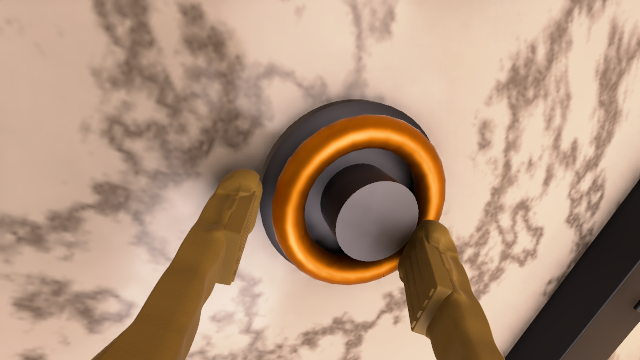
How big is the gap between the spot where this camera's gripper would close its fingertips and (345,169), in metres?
0.025

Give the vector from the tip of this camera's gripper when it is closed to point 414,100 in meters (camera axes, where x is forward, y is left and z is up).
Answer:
(0.014, -0.039, 0.058)

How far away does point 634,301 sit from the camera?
0.212 meters

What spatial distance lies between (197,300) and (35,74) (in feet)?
0.330

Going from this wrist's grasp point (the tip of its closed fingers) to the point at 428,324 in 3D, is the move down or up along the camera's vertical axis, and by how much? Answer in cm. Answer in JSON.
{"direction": "down", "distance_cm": 2.9}

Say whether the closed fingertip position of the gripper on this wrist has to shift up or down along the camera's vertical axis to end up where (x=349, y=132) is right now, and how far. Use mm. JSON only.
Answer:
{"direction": "up", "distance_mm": 38}

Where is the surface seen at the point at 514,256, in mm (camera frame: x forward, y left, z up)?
(206, -129, -51)

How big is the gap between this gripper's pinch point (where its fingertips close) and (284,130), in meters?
0.047

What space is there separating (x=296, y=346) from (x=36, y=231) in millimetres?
139

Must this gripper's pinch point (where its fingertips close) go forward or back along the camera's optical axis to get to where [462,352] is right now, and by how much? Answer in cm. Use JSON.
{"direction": "back", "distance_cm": 5.2}

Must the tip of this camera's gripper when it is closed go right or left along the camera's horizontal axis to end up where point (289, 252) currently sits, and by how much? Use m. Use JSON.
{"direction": "left", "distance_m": 0.019}

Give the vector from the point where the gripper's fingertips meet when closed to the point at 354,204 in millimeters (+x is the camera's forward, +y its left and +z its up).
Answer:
(-15, -7, 11)

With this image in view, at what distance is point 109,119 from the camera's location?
11.7 cm

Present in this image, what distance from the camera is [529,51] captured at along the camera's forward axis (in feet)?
0.508

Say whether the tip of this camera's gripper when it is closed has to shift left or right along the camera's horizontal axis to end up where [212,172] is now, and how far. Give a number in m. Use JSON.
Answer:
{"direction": "left", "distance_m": 0.052}

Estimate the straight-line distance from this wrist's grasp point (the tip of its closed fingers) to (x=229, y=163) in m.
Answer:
0.053

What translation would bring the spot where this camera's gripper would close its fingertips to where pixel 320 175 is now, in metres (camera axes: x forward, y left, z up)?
(0.002, 0.006, 0.022)

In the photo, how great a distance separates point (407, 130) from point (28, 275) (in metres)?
0.168

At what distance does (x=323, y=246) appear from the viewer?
150 millimetres

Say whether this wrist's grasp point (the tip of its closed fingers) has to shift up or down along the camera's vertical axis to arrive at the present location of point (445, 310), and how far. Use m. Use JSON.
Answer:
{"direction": "down", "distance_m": 0.021}
